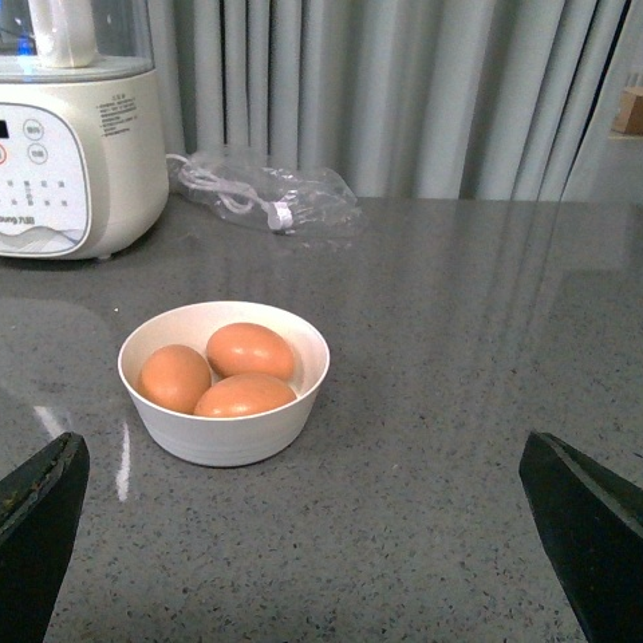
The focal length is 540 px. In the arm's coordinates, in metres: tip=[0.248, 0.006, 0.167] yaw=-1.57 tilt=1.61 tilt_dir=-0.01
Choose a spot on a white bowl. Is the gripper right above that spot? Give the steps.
White bowl: pixel (225, 429)
Going straight down, the gripper lands: below the picture
Error right in the picture ≈ -0.022 m
Error up in the picture ≈ 0.131 m
Picture right, in the arm's axes = (cos(yaw), sin(yaw)) = (cos(-1.57), sin(-1.57)) = (0.001, -1.000)
Picture up, in the arm's axes = (-sin(yaw), cos(yaw)) = (1.000, 0.001)
Move = error right × picture right + error up × picture up = -0.022 × (0.001, -1.000) + 0.131 × (1.000, 0.001) = (0.131, 0.022) m
Goal = tip + move = (0.248, 0.006) + (0.131, 0.022) = (0.379, 0.028) m
Distance to move = √(0.131² + 0.022²) = 0.133 m
Lined up (within 0.02 m)? 0.133 ≥ 0.02, so no
